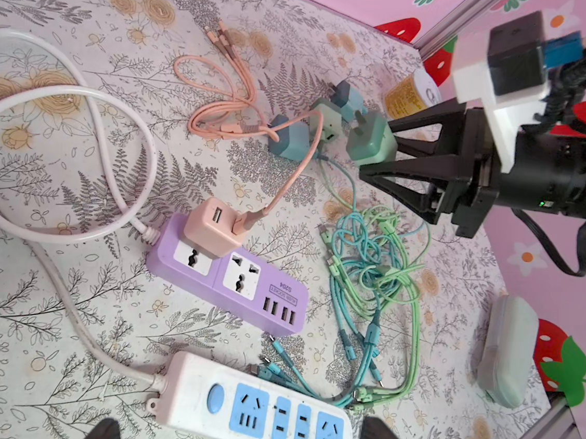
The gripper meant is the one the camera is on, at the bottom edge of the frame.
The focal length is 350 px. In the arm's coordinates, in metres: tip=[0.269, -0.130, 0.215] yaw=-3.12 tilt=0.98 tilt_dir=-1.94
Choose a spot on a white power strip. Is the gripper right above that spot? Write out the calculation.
White power strip: at (213, 401)
Going straight down, the gripper lands at: (101, 415)
Offset right in the image: about 0.077 m
Offset up in the image: about 0.008 m
Image right, in the arm's axes = (cos(yaw), sin(yaw)) = (cos(-3.12), sin(-3.12)) = (-1.000, -0.022)
Image up, in the arm's axes = (-sin(yaw), cos(yaw)) = (0.022, -1.000)
Move = offset right * image right + offset up * image up = 0.077 * (-1.000, -0.022) + 0.008 * (0.022, -1.000) = (-0.077, -0.010) m
Target = tip + move = (0.269, -0.130) + (-0.077, -0.010) = (0.192, -0.140) m
Distance to move = sqrt((-0.077)^2 + (-0.010)^2) = 0.078 m
Lined up (within 0.02 m)? 0.078 >= 0.02, so no
